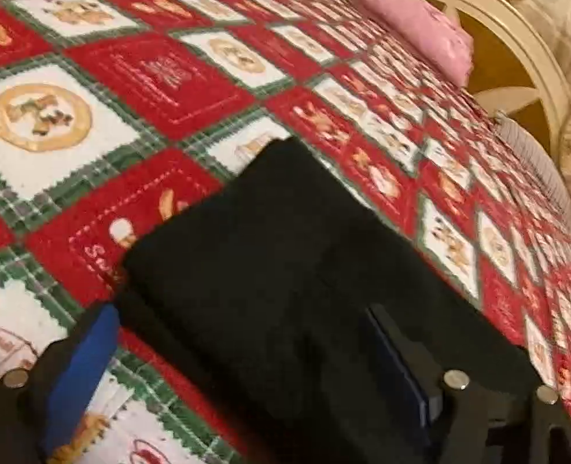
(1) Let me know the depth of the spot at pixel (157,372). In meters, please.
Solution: ~0.103 meters
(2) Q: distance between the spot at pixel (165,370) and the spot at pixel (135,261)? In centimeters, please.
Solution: ~3.8 centimeters
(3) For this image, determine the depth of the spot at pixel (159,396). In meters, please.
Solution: ~0.099 meters
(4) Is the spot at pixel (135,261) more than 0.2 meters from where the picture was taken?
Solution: No
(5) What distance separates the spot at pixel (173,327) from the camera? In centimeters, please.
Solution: ~10.4 centimeters
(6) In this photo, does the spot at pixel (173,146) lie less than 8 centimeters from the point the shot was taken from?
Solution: No
